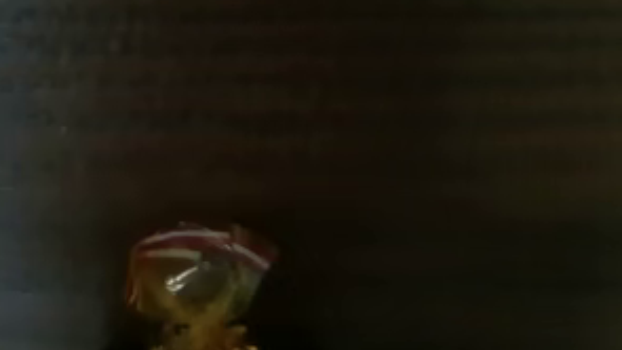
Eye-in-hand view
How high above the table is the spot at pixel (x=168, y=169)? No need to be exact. About 0 cm.
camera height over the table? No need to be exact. About 7 cm.
